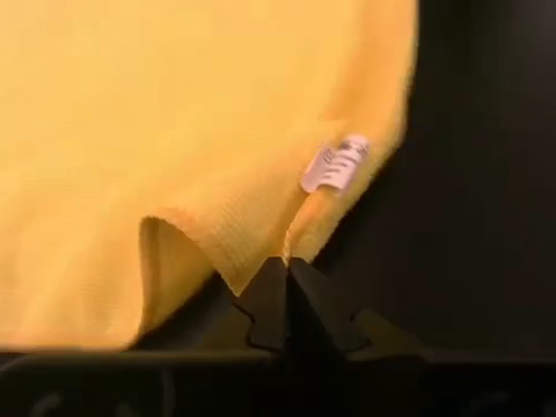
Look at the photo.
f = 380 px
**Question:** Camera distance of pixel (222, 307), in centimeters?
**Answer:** 13.6 cm

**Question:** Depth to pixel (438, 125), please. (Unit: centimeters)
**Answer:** 15.9 cm

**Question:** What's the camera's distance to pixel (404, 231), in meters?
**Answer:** 0.141 m

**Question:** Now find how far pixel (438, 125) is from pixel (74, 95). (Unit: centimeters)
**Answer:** 17.6 cm

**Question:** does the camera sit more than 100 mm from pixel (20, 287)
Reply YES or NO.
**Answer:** YES

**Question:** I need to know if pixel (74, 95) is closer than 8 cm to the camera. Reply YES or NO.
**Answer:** NO

